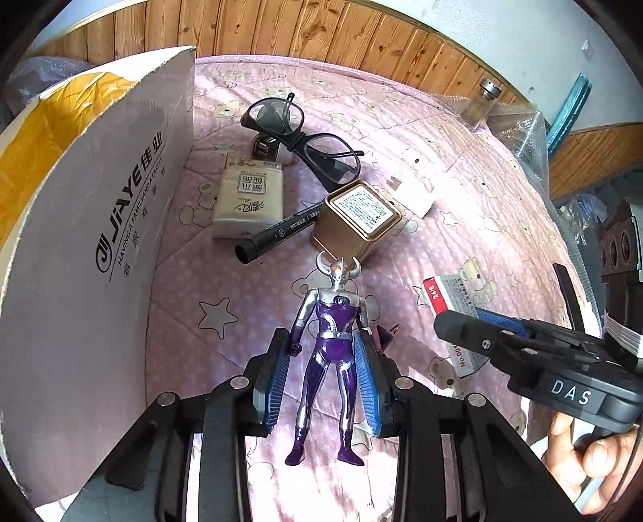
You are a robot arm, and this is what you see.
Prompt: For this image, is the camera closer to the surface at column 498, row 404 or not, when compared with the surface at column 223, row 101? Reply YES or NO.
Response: YES.

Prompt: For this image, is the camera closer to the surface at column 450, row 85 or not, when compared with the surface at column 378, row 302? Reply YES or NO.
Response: NO.

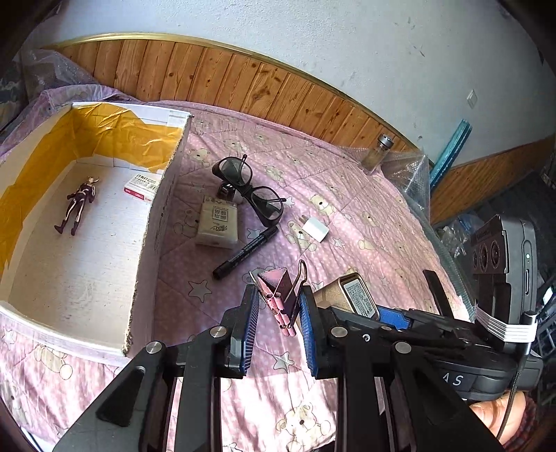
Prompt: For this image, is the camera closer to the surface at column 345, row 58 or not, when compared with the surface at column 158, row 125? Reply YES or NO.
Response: NO.

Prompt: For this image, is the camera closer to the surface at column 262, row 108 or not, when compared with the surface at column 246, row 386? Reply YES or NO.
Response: NO.

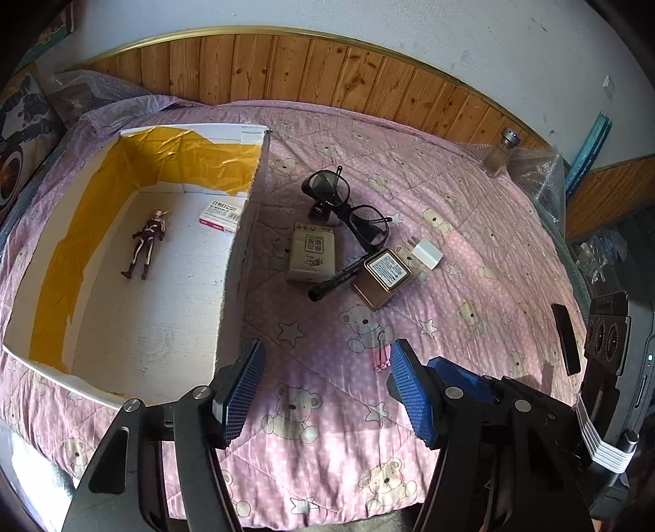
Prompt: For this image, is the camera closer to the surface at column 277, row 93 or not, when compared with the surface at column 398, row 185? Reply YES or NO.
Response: NO.

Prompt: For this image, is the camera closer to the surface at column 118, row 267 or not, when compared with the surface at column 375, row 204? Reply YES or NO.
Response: YES.

